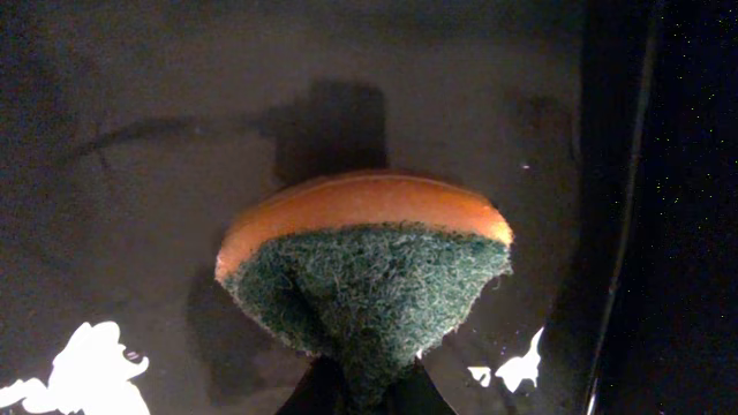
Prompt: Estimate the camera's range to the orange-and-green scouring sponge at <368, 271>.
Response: 0.066 meters

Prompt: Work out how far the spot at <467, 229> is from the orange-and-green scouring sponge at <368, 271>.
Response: 0.020 meters

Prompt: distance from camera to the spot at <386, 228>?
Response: 0.065 meters

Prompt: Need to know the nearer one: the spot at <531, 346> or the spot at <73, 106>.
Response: The spot at <73, 106>

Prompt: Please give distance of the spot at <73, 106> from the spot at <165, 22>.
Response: 0.026 meters

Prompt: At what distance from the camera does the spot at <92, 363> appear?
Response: 0.089 meters

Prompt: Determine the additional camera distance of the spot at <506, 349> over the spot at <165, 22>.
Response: 0.027 meters

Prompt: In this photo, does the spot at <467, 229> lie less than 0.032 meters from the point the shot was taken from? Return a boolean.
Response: False

